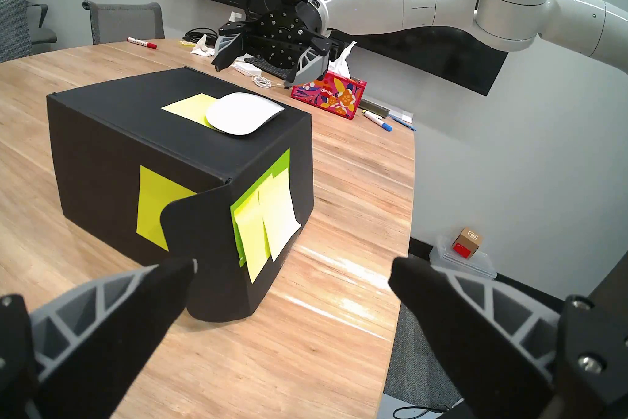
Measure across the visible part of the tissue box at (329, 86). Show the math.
Actual size ≈ 11.9 cm
Opposite edges: (321, 108), (334, 73)
Apparent size = √((334 - 321)² + (108 - 73)²) = 37 px
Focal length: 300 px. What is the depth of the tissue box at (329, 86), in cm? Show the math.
Depth = focal length · actual size / apparent size = 300 · 11.9 / 37 = 96.5 cm
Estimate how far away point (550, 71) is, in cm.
111.2
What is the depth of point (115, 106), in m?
0.27
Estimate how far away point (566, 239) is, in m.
1.40
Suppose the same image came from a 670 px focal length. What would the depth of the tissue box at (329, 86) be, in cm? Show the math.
Depth = focal length · actual size / apparent size = 670 · 11.9 / 37 = 215.5 cm
